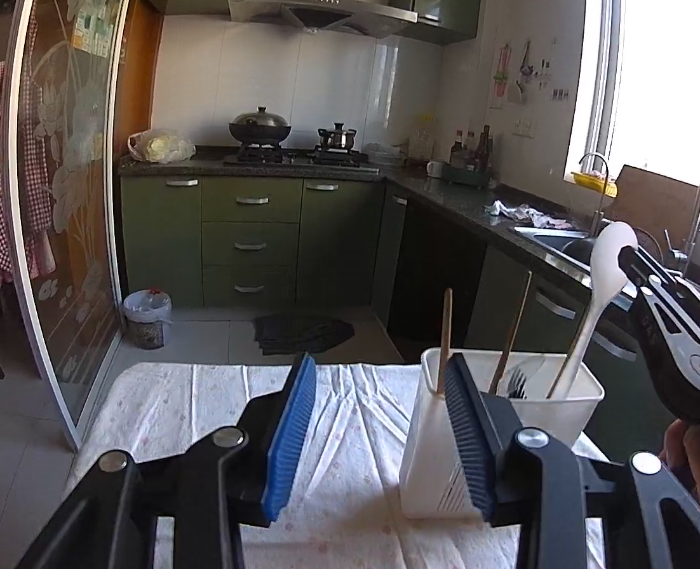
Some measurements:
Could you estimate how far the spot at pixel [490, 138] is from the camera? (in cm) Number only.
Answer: 180.3
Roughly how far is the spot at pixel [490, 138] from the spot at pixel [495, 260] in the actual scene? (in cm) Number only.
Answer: 108.0
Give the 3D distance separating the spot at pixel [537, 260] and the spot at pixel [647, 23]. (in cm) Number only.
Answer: 122.8
